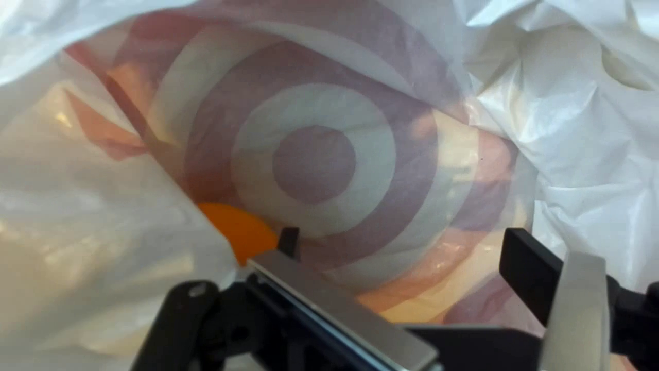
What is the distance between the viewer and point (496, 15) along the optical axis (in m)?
0.130

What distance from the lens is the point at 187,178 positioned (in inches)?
7.77

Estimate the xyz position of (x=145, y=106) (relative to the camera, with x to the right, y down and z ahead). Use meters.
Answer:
(-0.090, -0.039, 0.184)

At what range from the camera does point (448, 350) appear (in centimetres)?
8.3

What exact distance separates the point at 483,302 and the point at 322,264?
10.4 cm

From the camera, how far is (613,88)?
14.5 centimetres

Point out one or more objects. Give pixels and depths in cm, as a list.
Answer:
- white plastic bag (591,134): 16.3 cm

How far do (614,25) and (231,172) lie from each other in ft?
0.542

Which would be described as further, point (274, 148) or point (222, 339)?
point (274, 148)

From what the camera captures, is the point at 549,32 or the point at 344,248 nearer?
the point at 549,32

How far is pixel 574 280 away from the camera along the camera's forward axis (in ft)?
0.354

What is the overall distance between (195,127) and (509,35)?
0.492ft

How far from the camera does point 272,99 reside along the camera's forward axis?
0.185m

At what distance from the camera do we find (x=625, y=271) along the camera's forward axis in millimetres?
162

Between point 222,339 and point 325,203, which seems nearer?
point 222,339

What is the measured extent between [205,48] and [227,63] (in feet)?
0.038

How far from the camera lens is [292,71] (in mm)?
181

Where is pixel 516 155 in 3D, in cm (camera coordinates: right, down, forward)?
(9.9, -1.7, 20.2)
